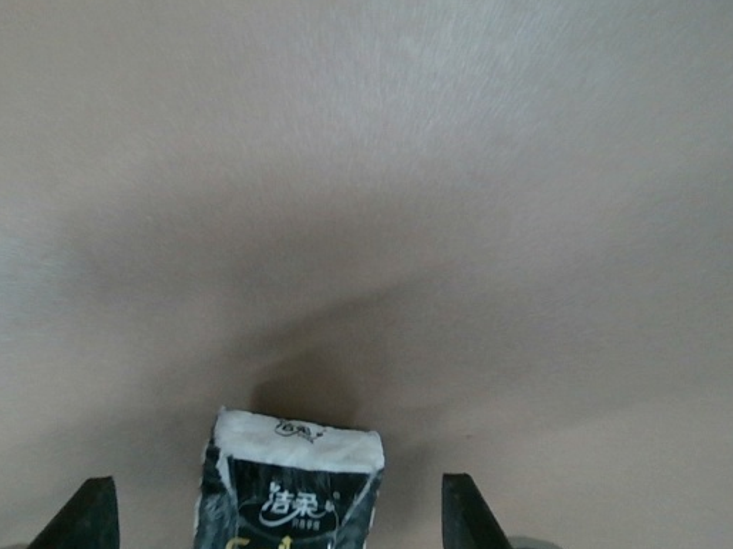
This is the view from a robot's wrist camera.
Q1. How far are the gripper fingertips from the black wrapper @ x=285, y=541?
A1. about 0.7 inches

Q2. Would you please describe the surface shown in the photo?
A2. It is a plain, smooth, greyish-beige surface with soft shadows and a slight sheen.

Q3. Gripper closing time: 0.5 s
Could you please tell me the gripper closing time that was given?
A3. The gripper closing time given is 0.5 s.

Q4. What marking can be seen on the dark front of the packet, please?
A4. White Chinese characters reading 洁柔.

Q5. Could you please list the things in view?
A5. A small tissue packet and two dark gripper fingers.

